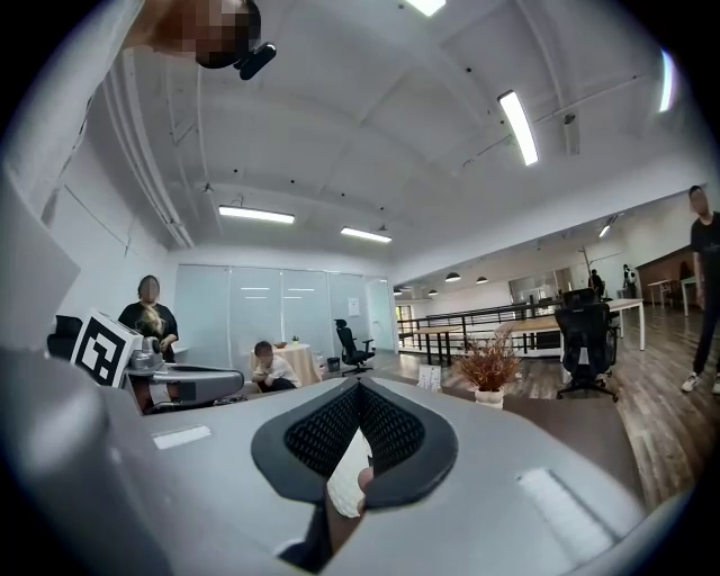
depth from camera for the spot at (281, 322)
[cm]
326.5 cm
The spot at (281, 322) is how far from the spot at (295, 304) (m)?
0.475 m
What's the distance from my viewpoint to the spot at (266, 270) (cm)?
330.1 cm
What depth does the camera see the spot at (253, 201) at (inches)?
109.8 in
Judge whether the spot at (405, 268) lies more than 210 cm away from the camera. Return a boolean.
True
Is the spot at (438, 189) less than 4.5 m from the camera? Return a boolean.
True
